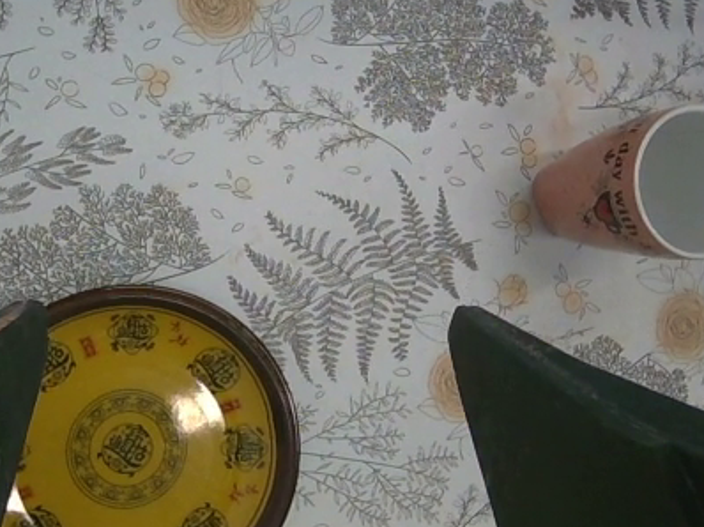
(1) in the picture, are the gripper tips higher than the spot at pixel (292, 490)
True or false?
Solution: true
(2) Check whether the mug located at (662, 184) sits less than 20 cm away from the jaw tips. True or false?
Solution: false
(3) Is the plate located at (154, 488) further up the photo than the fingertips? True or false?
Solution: false
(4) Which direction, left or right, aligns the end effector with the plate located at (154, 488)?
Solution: left
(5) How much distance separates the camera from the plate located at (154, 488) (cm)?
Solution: 32.4 cm
